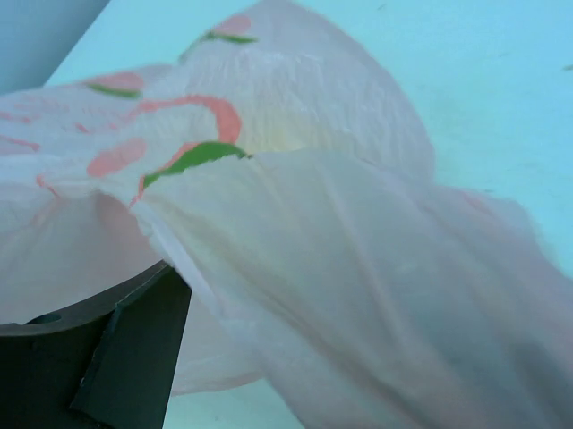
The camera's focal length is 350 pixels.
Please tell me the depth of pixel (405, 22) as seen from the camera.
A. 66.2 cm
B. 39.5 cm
B.
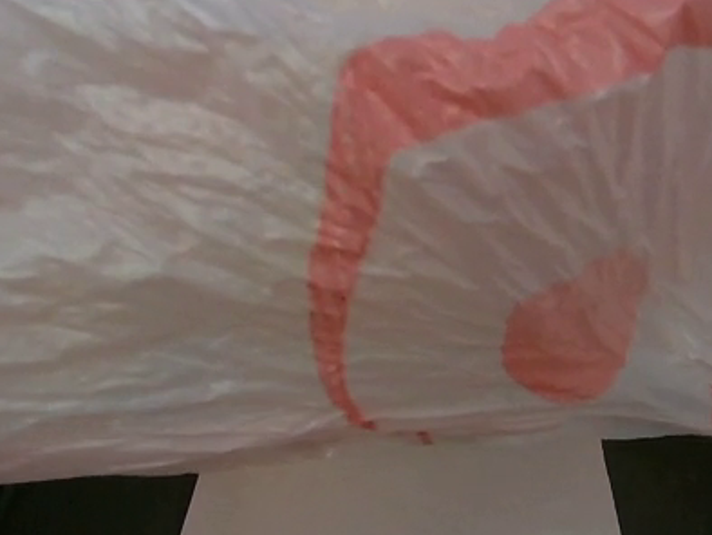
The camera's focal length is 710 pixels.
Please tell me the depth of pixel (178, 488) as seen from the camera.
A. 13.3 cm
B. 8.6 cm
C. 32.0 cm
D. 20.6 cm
A.
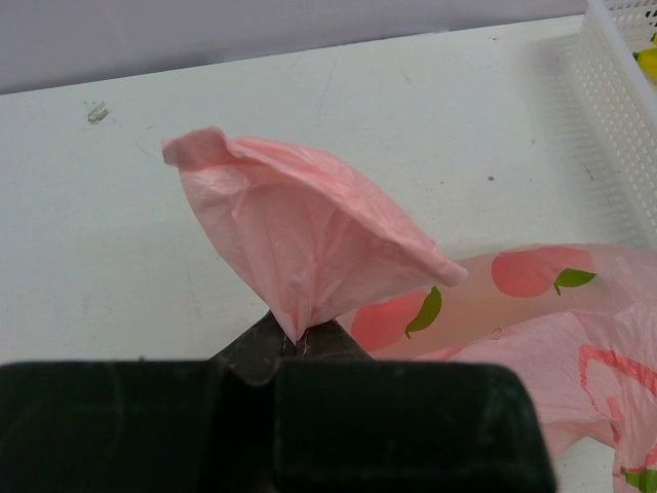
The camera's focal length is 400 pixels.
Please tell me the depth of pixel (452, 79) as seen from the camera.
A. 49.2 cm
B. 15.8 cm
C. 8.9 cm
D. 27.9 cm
A.
